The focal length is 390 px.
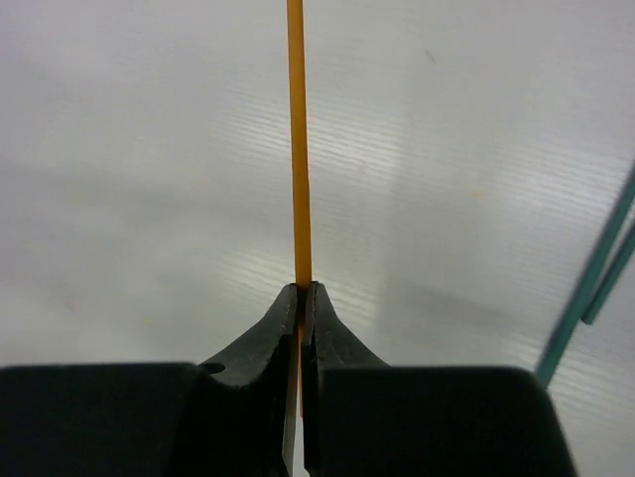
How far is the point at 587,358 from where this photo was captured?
0.19 metres

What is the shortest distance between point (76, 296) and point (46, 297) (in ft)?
0.12

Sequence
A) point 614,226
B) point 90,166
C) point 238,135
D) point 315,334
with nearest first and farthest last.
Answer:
point 315,334, point 614,226, point 238,135, point 90,166

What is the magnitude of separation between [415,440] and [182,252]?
0.26 metres

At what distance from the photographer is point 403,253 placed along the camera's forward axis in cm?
21.5

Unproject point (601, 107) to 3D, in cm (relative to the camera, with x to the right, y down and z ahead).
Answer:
(12.9, -6.1, 17.8)

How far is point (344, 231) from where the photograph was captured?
0.23 meters

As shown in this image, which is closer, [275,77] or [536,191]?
[536,191]

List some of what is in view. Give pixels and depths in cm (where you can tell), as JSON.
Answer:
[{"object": "orange chopstick", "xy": [296, 149]}, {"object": "teal chopstick", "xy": [585, 288], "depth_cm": 18.6}]

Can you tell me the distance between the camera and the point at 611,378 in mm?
187

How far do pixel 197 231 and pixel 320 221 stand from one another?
8.7 centimetres

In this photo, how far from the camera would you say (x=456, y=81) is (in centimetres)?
19.7

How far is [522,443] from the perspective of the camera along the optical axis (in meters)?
0.03

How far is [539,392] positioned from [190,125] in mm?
258

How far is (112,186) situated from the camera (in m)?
0.28

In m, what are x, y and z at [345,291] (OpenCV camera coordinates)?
(0.015, 0.029, 0.228)

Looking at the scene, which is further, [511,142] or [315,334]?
[511,142]

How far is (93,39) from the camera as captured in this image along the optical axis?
0.897 feet
